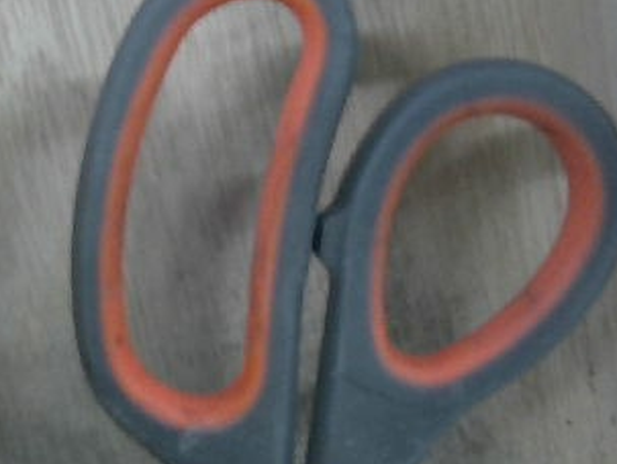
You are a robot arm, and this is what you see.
Prompt: For this photo, is pixel (203, 70) or pixel (78, 289) closer to the camera?
A) pixel (203, 70)
B) pixel (78, 289)
Response: B)

Prompt: How far away does pixel (254, 434) sit from the point where this was shot?
A) 8.2 inches
B) 5.3 inches
Response: B)

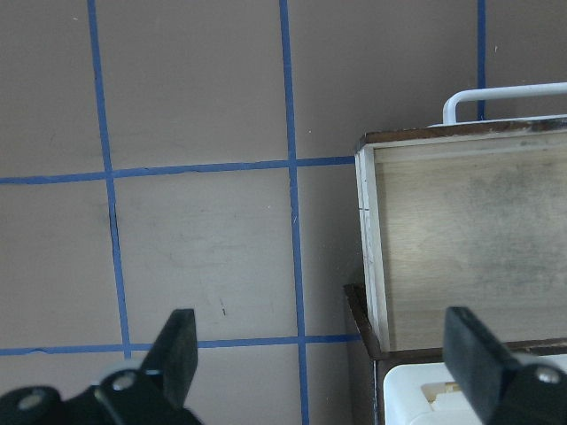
Prompt: How far away does pixel (89, 57) sit from the point where this was shot?
A) 14.0 inches
B) 20.6 inches
Response: B)

